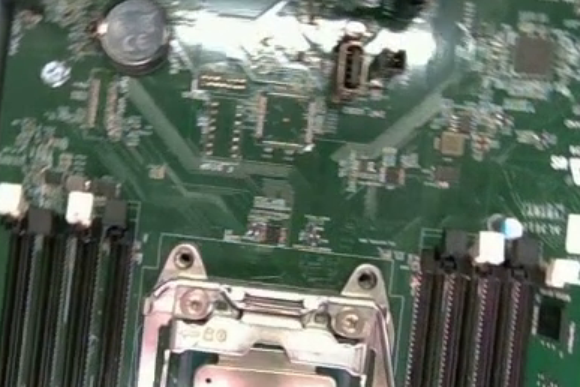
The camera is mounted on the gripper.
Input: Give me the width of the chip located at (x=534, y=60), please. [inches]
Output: 0.5in
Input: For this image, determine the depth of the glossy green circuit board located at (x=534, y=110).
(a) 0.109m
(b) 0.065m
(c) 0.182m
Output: c
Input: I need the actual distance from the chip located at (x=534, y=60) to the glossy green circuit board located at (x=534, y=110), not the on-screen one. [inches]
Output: 0.6in
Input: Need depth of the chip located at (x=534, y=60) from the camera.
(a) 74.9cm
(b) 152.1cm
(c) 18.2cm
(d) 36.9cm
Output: c
